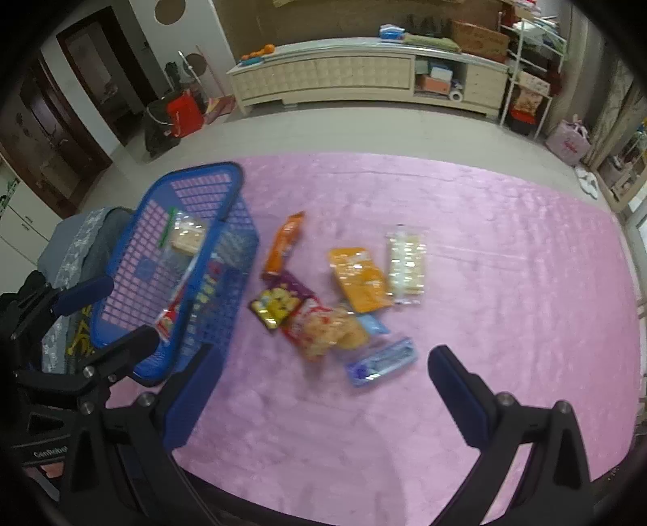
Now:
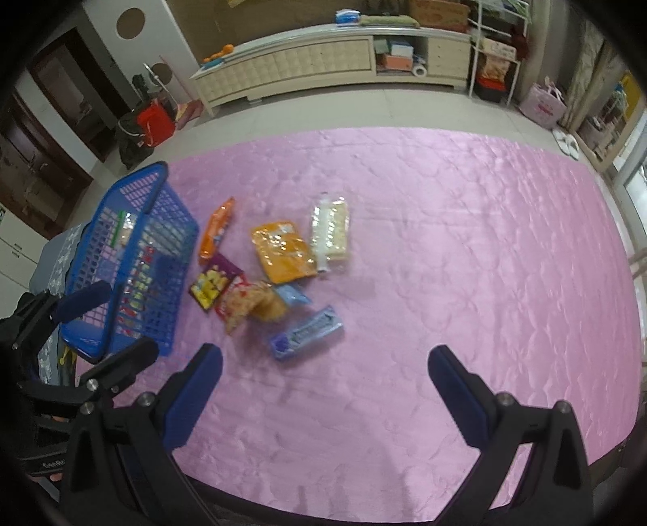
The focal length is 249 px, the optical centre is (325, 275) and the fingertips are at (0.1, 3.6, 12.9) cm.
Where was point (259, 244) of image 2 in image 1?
[339, 270]
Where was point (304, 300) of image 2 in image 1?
[382, 330]
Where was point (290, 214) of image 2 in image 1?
[364, 240]
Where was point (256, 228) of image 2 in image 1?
[329, 250]
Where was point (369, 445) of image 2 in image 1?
[427, 463]
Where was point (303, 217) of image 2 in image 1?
[377, 246]
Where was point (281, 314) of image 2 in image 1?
[361, 343]
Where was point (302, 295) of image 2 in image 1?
[381, 325]
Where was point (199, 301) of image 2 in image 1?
[262, 319]
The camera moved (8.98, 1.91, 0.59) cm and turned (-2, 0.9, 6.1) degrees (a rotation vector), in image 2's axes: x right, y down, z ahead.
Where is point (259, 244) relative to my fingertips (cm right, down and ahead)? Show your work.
Same point in image 1: (339, 270)
Lens distortion: small
Without the rotation = (339, 270) rotated by (2, -0.9, -6.1) degrees = (334, 260)
Disparity in x = 334 - 259 = 75 px
Pixels from centre = 334 - 325 = 9 px
Depth = (focal length * move right - pixels from centre * move ahead) / disparity = (249 * 8.98 - 9 * 0.59) / 75 = (2236.02 - 5.31) / 75 = 2230.71 / 75 = 29.7 cm
Right of the camera: about -8.1 cm
Down from the camera: about -3.7 cm
Offset = (right, down, depth) - fingertips = (-8.1, -3.7, 29.7) - (0.1, 3.6, 12.9) = (-8.2, -7.3, 16.8) cm
Between the fingers? no
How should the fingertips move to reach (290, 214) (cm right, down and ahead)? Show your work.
Same point in image 1: (364, 240)
Lens distortion: small
Without the rotation = (364, 240) rotated by (2, -0.9, -6.1) degrees = (356, 227)
Disparity in x = 356 - 290 = 66 px
Pixels from centre = 356 - 325 = 31 px
Depth = (focal length * move right - pixels from centre * move ahead) / disparity = (249 * 8.98 - 31 * 0.59) / 66 = (2236.02 - 18.29) / 66 = 2217.73 / 66 = 33.6 cm
Right of the camera: about -4.8 cm
Down from the camera: about -8.4 cm
Offset = (right, down, depth) - fingertips = (-4.8, -8.4, 33.6) - (0.1, 3.6, 12.9) = (-4.9, -12.0, 20.7) cm
Between the fingers? no
